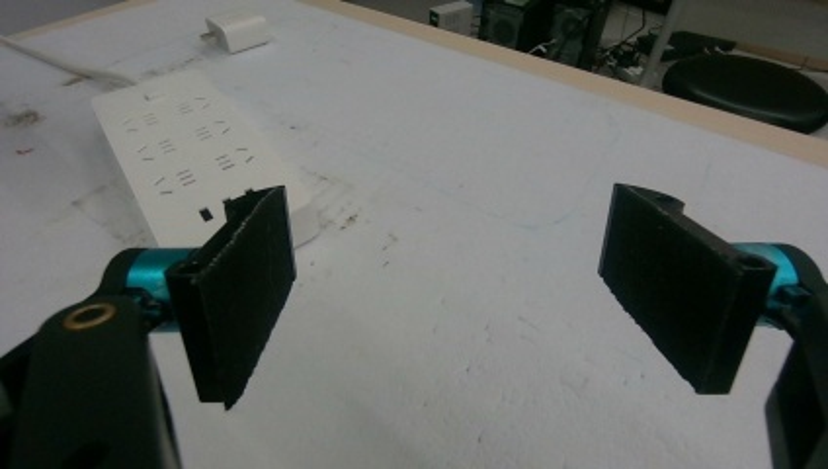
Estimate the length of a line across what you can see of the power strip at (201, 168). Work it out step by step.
Actual size: about 8.7 cm
Opposite edges: (136, 200), (263, 139)
Size in the image = sqrt((263 - 136)^2 + (200 - 139)^2) = 141 px
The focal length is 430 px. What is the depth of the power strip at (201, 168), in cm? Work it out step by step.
Distance = focal length * actual size / size in the image = 430 * 8.7 / 141 = 26.5 cm
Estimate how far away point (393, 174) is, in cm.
31.4
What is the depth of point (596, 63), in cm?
178.6
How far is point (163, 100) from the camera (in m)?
0.329
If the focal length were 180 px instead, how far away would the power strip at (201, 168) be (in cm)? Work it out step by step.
Distance = focal length * actual size / size in the image = 180 * 8.7 / 141 = 11.1 cm
